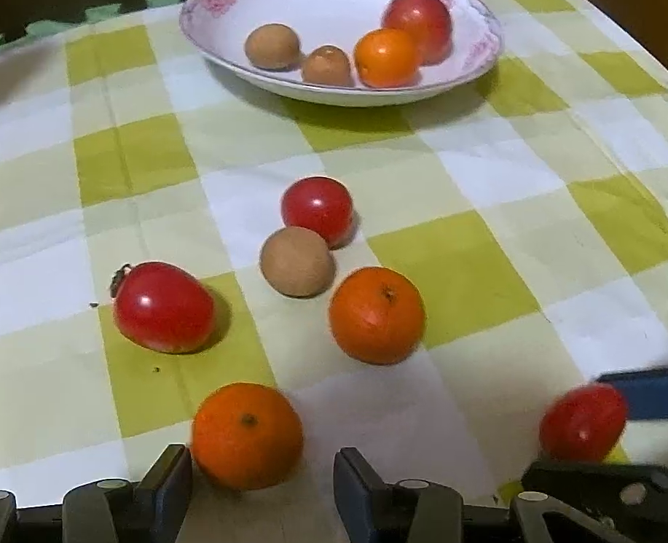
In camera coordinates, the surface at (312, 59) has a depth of 261 mm.
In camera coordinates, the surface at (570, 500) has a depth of 141 mm.
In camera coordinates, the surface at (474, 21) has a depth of 304 mm.
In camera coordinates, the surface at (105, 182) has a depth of 236 mm.
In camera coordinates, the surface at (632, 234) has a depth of 244 mm.
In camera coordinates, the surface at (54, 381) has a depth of 172 mm.
